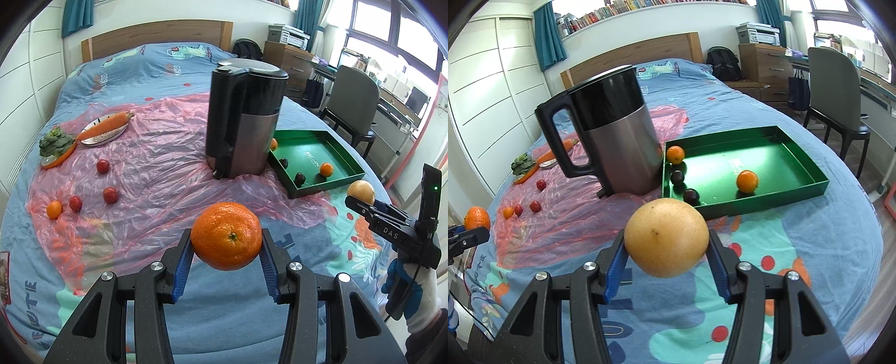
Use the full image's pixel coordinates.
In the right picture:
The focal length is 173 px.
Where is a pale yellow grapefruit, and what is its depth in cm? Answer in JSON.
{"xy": [667, 240], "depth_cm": 8.5}
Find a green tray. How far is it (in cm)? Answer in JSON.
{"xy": [797, 192], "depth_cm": 21.6}
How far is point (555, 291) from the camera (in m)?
0.061
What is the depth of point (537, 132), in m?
1.328
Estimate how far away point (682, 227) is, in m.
0.089
